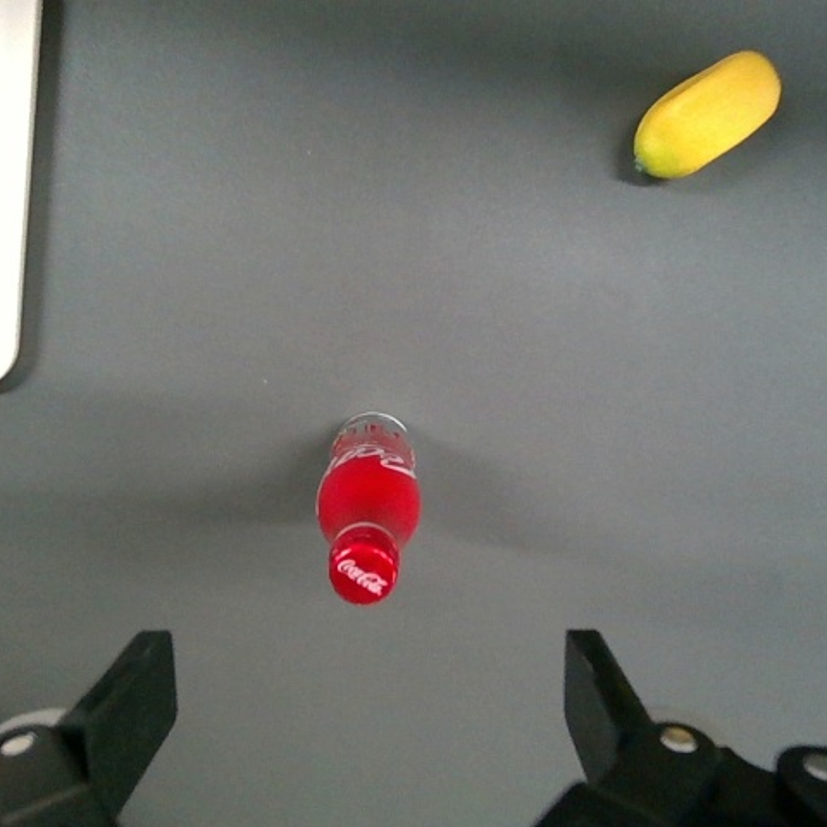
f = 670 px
(1) If the yellow lemon-like fruit @ x=731, y=99 and the bottle @ x=367, y=500 were accidentally swapped, on which side of the bottle @ x=367, y=500 would the yellow lemon-like fruit @ x=731, y=99 then be, left or right?
Solution: left
(2) After trading the spots of the yellow lemon-like fruit @ x=731, y=99 and the bottle @ x=367, y=500, which way would the yellow lemon-like fruit @ x=731, y=99 have moved in the picture, right or left?
Solution: left
(3) Which of the yellow lemon-like fruit @ x=731, y=99 or the bottle @ x=367, y=500 would a wiper moving downward from the image's top border reach sooner?
Solution: the yellow lemon-like fruit
(4) Discarding the one that sits lower in the picture, which of the bottle @ x=367, y=500 or the yellow lemon-like fruit @ x=731, y=99 is kept?
Solution: the yellow lemon-like fruit
